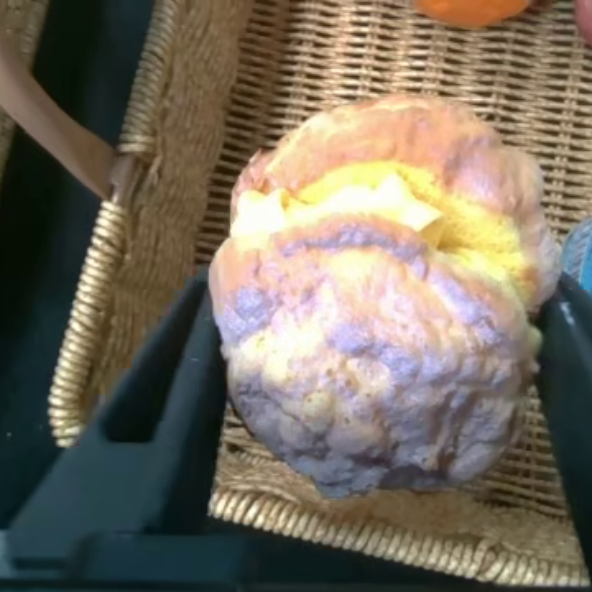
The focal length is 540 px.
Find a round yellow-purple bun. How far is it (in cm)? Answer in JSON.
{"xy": [382, 288], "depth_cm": 8.2}
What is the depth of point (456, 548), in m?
0.149
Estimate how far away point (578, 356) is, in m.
0.089
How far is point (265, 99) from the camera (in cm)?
23.8
